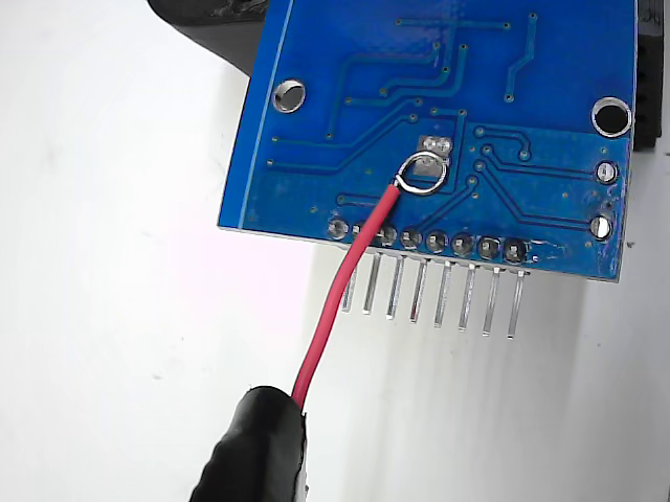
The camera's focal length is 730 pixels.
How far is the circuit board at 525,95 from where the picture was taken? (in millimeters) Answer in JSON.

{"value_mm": 141}

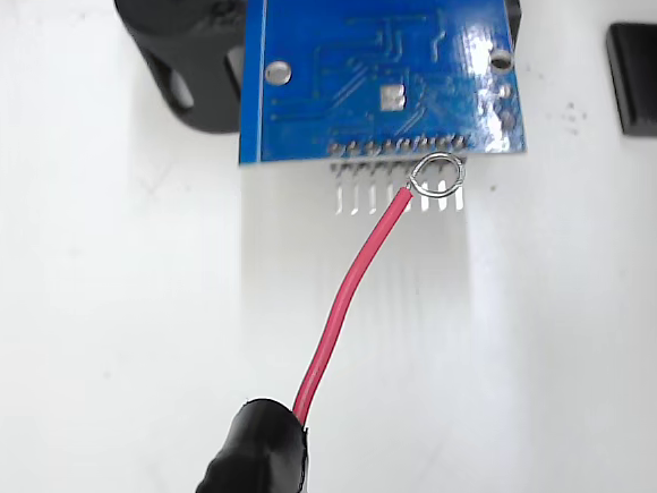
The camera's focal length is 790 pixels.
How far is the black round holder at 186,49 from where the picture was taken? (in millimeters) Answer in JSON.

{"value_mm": 266}

